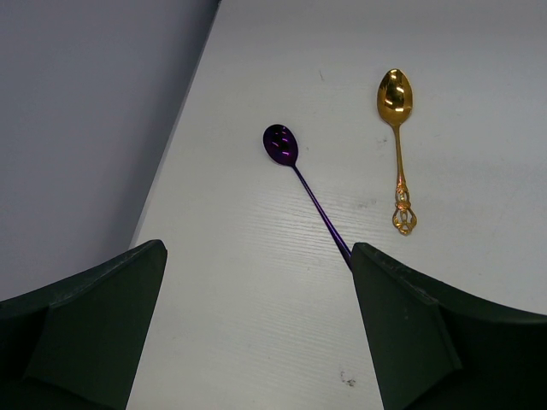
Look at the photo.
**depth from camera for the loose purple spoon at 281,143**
About 16.1 inches.

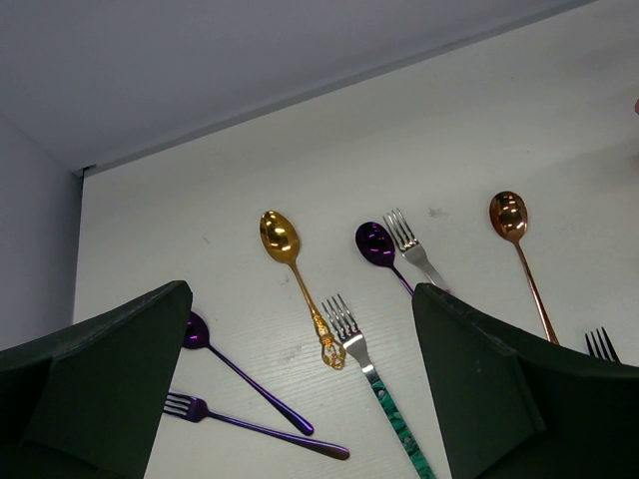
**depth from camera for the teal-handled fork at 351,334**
About 16.3 inches.

